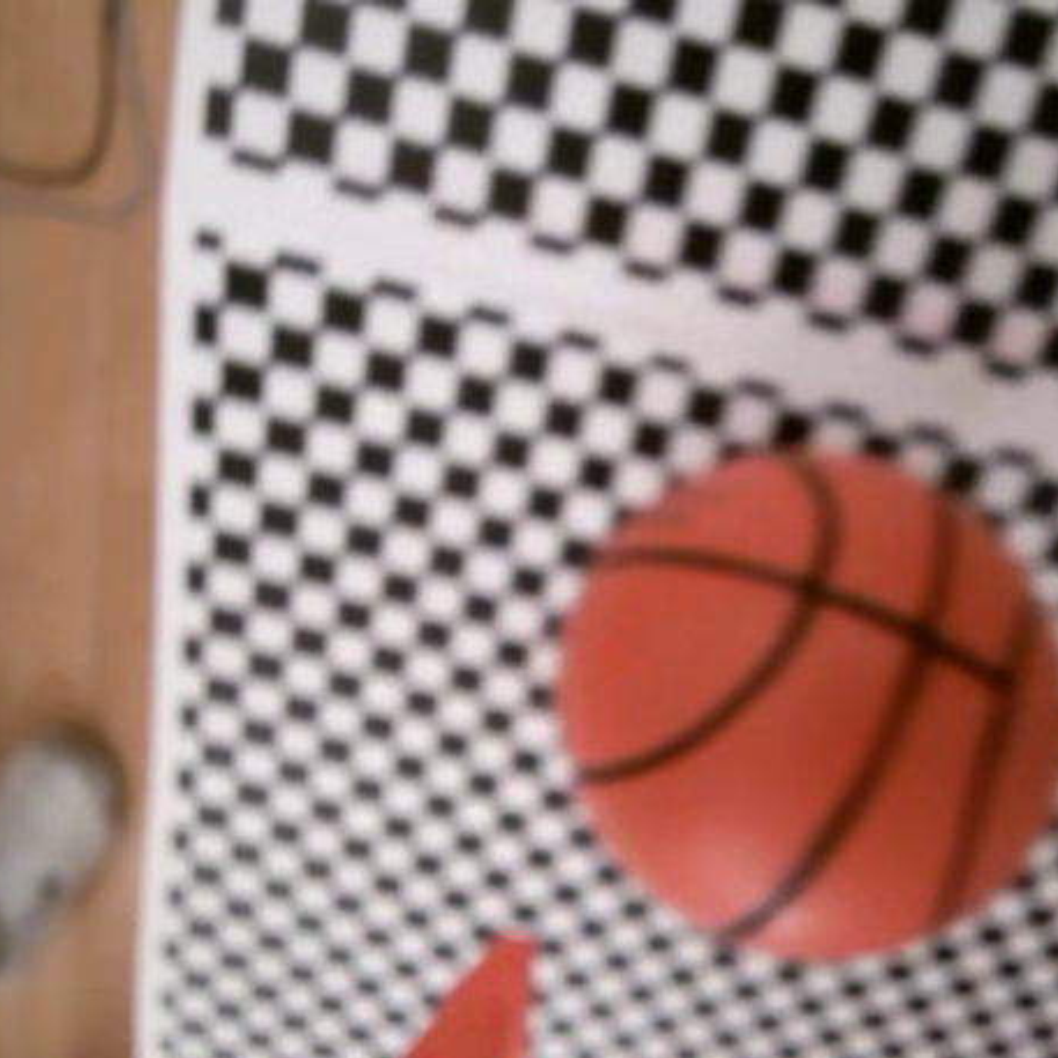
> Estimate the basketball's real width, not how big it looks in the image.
approximately 0.05 m
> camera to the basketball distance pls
approximately 0.07 m
